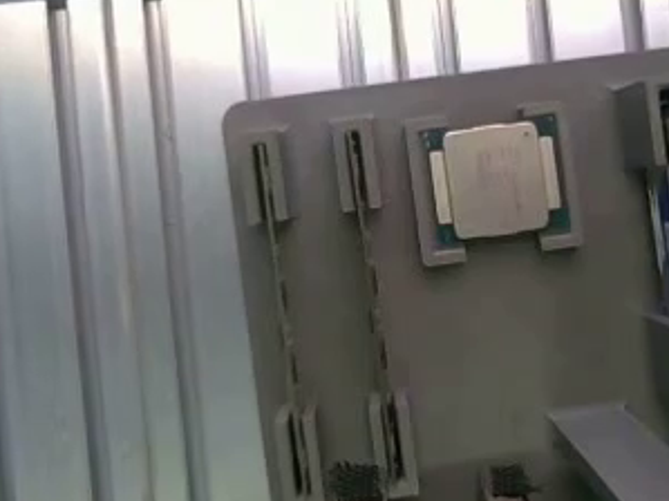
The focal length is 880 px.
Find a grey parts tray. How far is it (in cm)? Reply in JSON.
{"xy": [504, 332], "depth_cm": 35.7}
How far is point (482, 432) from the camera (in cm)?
35.5
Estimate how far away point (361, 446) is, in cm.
35.1
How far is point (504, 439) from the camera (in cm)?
35.5
